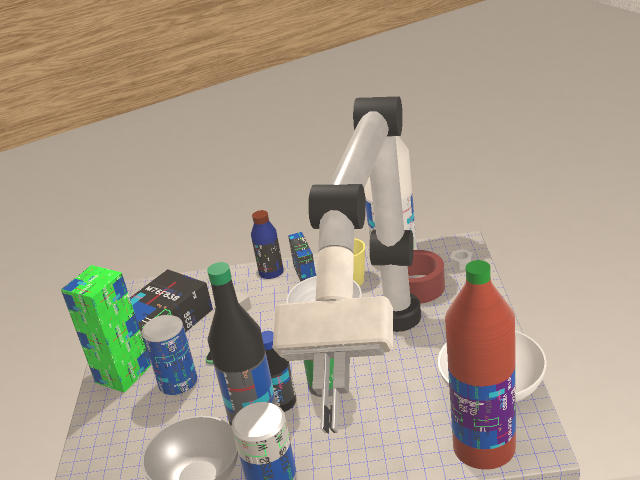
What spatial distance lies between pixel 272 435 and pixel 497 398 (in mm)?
300

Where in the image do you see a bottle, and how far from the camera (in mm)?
(266,246), 1564 mm

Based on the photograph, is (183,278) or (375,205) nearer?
(375,205)

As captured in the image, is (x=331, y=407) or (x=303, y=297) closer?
(x=331, y=407)

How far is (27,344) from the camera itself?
2.982m

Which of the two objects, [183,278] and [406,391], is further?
[183,278]

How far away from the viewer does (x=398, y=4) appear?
17.276 ft

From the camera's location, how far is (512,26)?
508.2 centimetres

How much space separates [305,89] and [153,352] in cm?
351.6

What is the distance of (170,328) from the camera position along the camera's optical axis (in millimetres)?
1308

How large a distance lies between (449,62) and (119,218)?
213.9cm

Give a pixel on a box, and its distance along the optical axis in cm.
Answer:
(302,256), 152.3 cm

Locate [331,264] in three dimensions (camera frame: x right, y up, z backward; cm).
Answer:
(1.4, -3.0, -103.1)

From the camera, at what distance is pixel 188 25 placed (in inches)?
184.11

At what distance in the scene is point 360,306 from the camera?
99.5cm

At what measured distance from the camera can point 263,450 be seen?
1110 millimetres

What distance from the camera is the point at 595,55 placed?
4530mm

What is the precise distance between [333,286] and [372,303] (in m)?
0.055

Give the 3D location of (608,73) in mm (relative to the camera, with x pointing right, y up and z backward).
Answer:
(1500, 866, -4307)
